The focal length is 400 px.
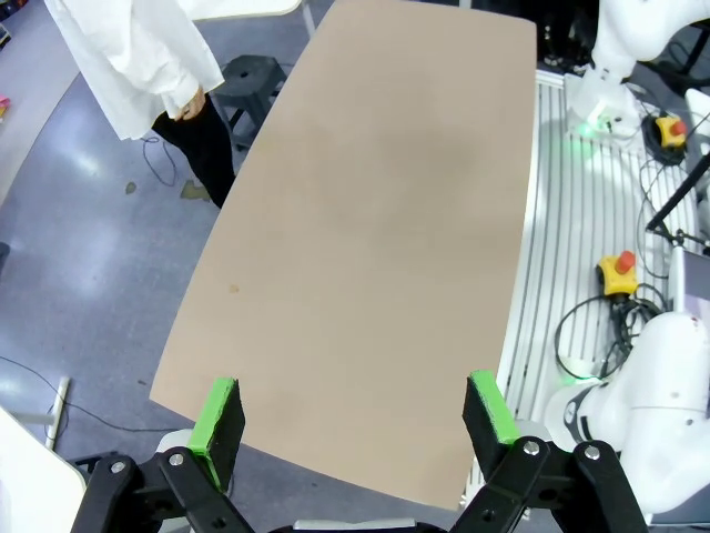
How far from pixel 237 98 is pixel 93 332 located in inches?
54.08

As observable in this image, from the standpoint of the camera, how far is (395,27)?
3.105ft

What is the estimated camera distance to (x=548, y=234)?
84.0 cm

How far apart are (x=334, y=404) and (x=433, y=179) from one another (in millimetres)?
460

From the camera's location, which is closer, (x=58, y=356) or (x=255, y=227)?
(x=255, y=227)

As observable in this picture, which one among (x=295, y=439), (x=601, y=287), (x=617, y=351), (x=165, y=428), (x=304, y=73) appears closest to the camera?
(x=295, y=439)

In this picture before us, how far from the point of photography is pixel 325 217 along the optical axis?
76.9 centimetres

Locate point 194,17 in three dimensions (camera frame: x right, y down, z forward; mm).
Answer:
(-564, -906, 1142)

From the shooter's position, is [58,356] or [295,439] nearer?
[295,439]

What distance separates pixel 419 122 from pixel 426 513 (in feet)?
4.435

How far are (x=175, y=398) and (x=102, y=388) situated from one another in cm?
136.9

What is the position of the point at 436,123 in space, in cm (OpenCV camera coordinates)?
(17.6, -32.2, 81.2)

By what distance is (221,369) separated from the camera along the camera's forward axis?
69.6cm

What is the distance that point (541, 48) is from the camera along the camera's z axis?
1.889 m

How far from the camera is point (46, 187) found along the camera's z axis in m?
2.227

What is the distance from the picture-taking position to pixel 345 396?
650mm

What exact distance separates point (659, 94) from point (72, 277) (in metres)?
3.663

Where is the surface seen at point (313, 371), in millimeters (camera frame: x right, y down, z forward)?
(-70, 166, 672)

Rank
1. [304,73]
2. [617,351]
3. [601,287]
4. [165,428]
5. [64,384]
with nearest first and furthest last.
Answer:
[617,351], [601,287], [304,73], [165,428], [64,384]

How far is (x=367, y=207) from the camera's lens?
2.508 feet

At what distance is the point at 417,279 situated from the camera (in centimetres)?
70.1

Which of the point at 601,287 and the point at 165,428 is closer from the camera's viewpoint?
the point at 601,287

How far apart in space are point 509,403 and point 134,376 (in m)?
1.645
